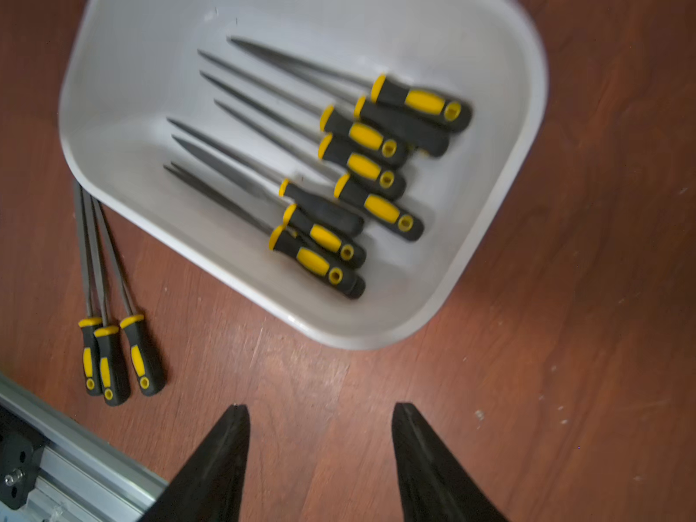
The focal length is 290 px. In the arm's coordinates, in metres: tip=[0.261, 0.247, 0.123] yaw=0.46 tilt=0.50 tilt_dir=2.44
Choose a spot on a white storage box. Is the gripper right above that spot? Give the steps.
White storage box: pixel (465, 48)
Spot straight below the gripper: (361, 335)
Error right in the image ≈ 0.055 m
Error up in the image ≈ 0.149 m
Image right, in the arm's axes = (cos(yaw), sin(yaw)) = (cos(0.46), sin(0.46)) = (0.896, 0.444)
Image up, in the arm's axes = (-sin(yaw), cos(yaw)) = (-0.444, 0.896)
Move = error right × image right + error up × image up = 0.055 × (0.896, 0.444) + 0.149 × (-0.444, 0.896) = (-0.017, 0.158) m
Goal = tip + move = (0.261, 0.247) + (-0.017, 0.158) = (0.244, 0.405) m
Length of the move = √((-0.017)² + 0.158²) = 0.159 m
Lined up (within 0.02 m)? 0.159 ≥ 0.02, so no
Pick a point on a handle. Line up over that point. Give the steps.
Handle: pixel (448, 113)
Spot straight below the gripper: (361, 335)
Error right in the image ≈ 0.051 m
Error up in the image ≈ 0.131 m
Image right, in the arm's axes = (cos(yaw), sin(yaw)) = (cos(0.46), sin(0.46)) = (0.896, 0.444)
Image up, in the arm's axes = (-sin(yaw), cos(yaw)) = (-0.444, 0.896)
Move = error right × image right + error up × image up = 0.051 × (0.896, 0.444) + 0.131 × (-0.444, 0.896) = (-0.012, 0.140) m
Goal = tip + move = (0.261, 0.247) + (-0.012, 0.140) = (0.249, 0.387) m
Length of the move = √((-0.012)² + 0.140²) = 0.141 m
Already lined up (within 0.02 m)? 0.141 ≥ 0.02, so no
